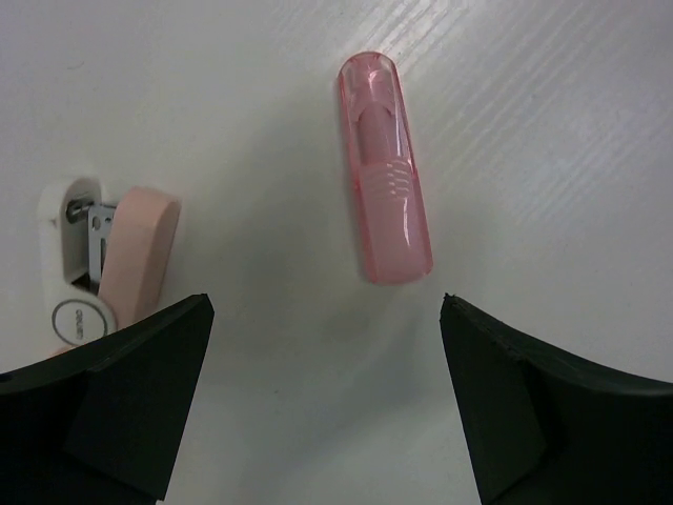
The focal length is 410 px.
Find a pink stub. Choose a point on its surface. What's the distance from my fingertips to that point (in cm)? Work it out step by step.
Where the fingertips would meet: pixel (321, 304), depth ≈ 14.9 cm
Pink stub: pixel (391, 213), depth ≈ 15.4 cm
Forward = object depth - fingertip depth = 15.4 - 14.9 = 0.5 cm
Right of the fingertips ≈ 2.6 cm
Down from the fingertips ≈ -3.3 cm
Distance = sqrt(forward^2 + right^2 + down^2) = sqrt(0.5^2 + 2.6^2 + (-3.3)^2) = 4.2 cm
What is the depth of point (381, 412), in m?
0.196
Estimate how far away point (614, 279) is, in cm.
17.3
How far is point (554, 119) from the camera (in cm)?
15.3
